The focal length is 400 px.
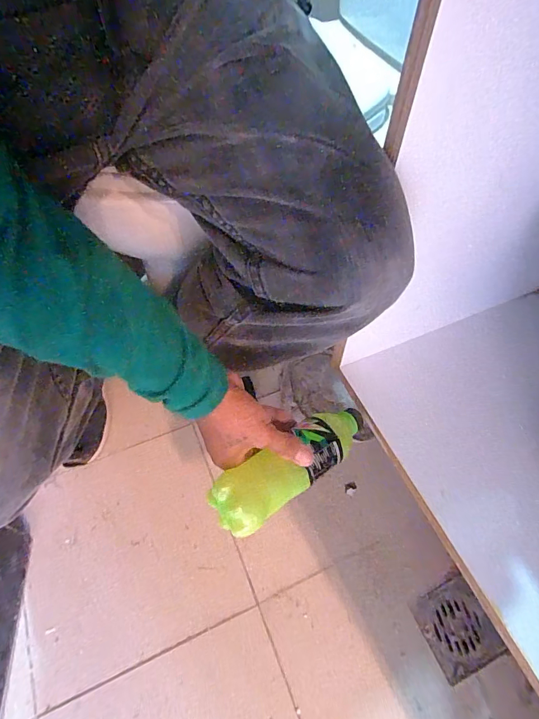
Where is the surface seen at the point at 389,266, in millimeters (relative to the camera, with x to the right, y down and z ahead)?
(88, -68, 293)

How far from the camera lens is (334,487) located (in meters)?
0.662

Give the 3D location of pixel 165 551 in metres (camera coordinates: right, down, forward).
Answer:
(-0.158, 0.292, 0.610)

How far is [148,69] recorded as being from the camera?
29.1 centimetres

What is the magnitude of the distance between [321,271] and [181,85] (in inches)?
6.69

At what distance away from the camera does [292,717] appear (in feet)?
1.645

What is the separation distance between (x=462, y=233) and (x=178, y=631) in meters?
0.795

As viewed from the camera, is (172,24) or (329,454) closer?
(172,24)

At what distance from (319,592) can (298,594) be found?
31 millimetres

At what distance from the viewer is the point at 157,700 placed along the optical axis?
1.679 ft

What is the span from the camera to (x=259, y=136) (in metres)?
0.288

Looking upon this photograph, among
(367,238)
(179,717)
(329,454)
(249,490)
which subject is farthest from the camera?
(179,717)

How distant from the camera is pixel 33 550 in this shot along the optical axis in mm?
591

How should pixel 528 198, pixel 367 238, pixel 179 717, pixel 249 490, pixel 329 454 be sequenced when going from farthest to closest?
pixel 528 198, pixel 179 717, pixel 329 454, pixel 249 490, pixel 367 238

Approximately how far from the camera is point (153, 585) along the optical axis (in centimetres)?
58.6

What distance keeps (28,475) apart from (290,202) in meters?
0.294

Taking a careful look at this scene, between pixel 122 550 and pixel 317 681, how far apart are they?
1.061ft

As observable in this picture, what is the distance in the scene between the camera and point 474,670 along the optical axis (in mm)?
527

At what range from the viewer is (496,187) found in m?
0.667

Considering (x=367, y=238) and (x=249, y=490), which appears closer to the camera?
(x=367, y=238)

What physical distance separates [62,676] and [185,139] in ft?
2.123

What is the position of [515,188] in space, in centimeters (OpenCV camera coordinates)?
(39.6, -27.6, 64.6)

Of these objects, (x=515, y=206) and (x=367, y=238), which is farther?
(x=515, y=206)
